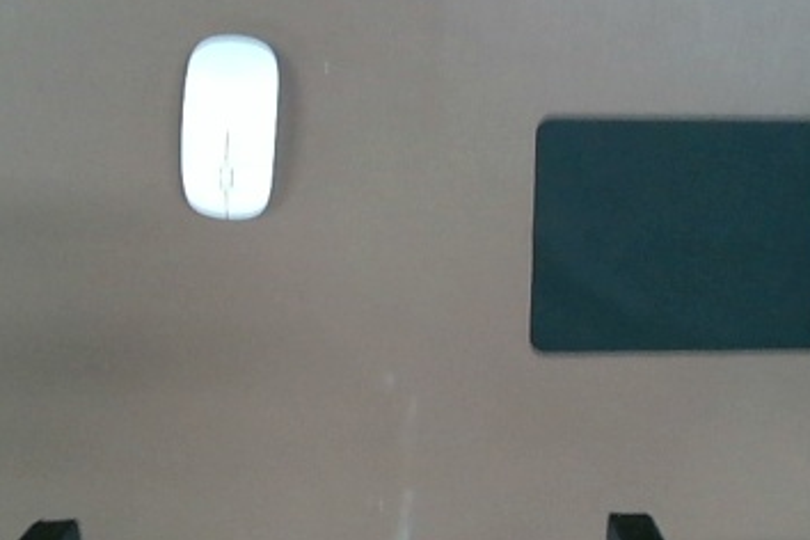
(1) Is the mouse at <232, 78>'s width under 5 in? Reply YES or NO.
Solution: YES.
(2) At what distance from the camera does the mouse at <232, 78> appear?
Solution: 0.556 m, roughly.
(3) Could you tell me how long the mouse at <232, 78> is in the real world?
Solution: close to 0.117 m
